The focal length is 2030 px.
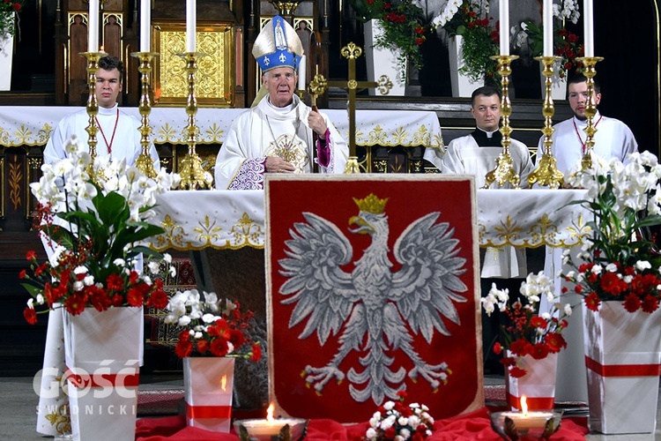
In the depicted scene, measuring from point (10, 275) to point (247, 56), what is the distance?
232cm

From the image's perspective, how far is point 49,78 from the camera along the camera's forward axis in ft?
48.9

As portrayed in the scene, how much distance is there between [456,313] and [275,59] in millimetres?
2275

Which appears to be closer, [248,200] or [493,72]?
[248,200]

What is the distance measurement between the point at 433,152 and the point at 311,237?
5.61 metres

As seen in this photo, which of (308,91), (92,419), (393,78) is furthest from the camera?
(393,78)

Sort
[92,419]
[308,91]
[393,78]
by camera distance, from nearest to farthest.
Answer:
[92,419] < [308,91] < [393,78]

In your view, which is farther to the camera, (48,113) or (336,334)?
(48,113)

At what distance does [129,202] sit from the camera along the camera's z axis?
7.83 meters

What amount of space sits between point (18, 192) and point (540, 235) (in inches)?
226

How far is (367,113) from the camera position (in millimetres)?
13636

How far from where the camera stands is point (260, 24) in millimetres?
14156

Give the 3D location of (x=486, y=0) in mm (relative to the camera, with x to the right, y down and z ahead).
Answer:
(1220, -1714, 15813)

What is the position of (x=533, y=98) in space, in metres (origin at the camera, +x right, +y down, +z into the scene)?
(1.60, -0.96, 15.98)

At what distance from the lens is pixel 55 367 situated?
349 inches

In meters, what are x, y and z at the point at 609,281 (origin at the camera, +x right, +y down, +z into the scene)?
(1.13, 0.25, 8.18)

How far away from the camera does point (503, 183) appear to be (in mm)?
9205

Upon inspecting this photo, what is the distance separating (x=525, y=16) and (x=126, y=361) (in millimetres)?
8777

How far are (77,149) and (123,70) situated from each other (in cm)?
602

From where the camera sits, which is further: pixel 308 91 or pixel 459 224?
pixel 308 91

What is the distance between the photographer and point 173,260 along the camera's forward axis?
12695 millimetres

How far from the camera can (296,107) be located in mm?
10427

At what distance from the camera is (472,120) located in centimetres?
1500
